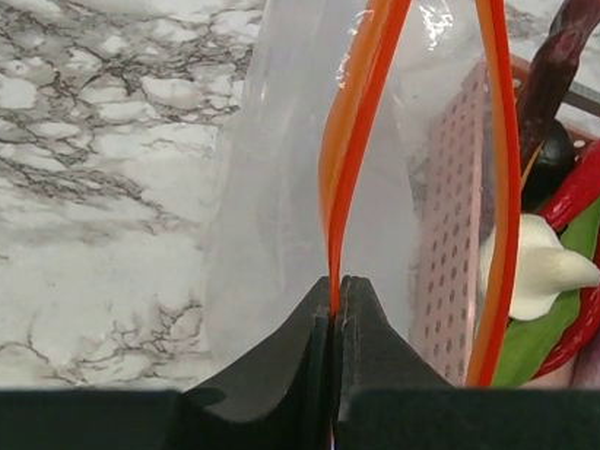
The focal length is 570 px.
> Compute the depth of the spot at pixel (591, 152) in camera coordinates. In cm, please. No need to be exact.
39 centimeters.
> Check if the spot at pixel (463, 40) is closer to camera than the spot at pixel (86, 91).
Nope.
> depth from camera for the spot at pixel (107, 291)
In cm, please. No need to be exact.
33 centimeters.
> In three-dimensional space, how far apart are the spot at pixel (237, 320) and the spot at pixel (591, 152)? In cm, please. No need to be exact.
28 centimeters.
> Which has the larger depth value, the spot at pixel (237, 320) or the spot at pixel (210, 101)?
The spot at pixel (210, 101).
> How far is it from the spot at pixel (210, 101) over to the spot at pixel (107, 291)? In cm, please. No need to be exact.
14 centimeters.
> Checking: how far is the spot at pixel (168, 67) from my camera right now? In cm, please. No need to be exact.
39 centimeters.
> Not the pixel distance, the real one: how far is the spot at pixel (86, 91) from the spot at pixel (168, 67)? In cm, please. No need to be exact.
5 centimeters.
